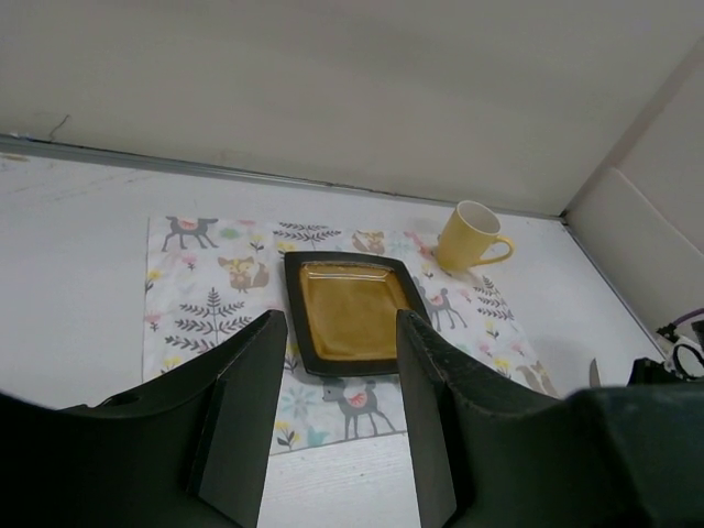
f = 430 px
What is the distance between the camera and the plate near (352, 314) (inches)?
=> 23
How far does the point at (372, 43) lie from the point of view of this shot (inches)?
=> 25
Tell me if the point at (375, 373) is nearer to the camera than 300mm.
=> no
